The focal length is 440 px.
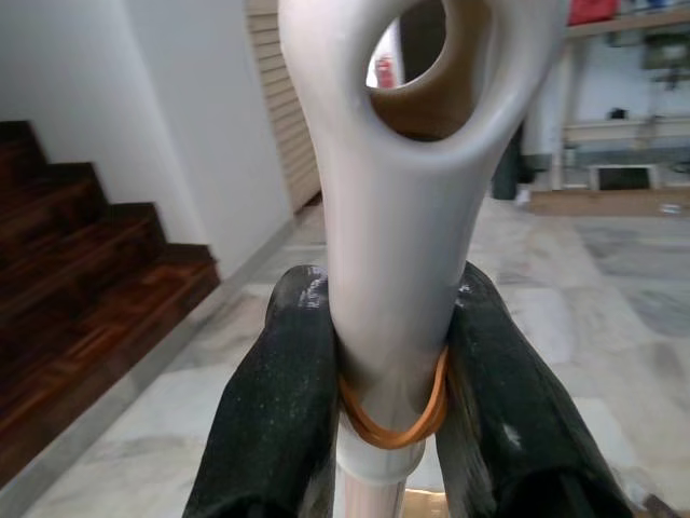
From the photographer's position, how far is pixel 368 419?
7.9 cm

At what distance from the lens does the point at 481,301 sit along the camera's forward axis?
7.7cm

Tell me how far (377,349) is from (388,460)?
0.131 ft

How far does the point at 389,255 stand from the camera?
0.060m

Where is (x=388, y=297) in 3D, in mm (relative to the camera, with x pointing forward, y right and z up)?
(64, 6, -6)

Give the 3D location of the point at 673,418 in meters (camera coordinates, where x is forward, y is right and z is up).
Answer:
(1.000, 0.737, -0.362)

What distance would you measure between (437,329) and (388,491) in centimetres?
6.6

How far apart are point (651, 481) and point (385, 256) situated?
1.160 meters

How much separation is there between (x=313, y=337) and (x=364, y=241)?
18mm

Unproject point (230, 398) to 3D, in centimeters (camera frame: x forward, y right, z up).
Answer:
(6.1, -1.7, -2.0)

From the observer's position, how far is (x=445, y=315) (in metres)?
0.070

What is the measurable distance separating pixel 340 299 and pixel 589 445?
0.139 feet

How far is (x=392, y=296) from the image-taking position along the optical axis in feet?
0.208

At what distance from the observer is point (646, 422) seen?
1001 millimetres

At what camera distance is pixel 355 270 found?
0.063 m

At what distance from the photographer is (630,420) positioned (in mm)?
1008

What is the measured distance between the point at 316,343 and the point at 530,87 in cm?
4.9

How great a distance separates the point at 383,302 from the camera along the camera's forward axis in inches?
2.53
